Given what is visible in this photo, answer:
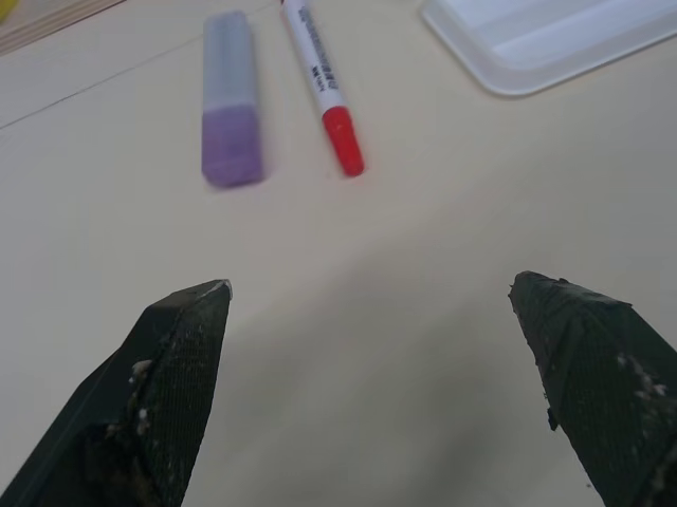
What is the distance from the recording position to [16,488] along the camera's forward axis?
0.053m

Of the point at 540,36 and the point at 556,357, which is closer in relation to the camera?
the point at 556,357

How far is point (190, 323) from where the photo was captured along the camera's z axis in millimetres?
76

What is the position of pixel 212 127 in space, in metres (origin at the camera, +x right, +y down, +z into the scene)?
(-0.059, -0.059, 0.193)

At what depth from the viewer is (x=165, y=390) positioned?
6.5 cm

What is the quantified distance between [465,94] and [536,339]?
14.9 centimetres

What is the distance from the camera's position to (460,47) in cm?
21.5

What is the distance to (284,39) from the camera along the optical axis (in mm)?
236

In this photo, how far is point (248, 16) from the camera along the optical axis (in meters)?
0.253

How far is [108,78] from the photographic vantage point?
257 mm

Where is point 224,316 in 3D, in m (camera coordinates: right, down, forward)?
(-0.028, 0.015, 0.101)

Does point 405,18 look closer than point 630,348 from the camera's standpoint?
No

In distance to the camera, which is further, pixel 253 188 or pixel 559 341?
pixel 253 188

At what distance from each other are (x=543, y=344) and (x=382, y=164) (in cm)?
12.0

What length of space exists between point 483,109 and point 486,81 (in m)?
0.017

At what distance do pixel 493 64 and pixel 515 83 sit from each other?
0.016m

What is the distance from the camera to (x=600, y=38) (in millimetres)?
207

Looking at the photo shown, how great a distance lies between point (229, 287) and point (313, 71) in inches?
5.62

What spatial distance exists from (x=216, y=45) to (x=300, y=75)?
0.048m

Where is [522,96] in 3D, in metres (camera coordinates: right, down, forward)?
(0.087, -0.076, 0.198)

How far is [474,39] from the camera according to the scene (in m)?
0.215
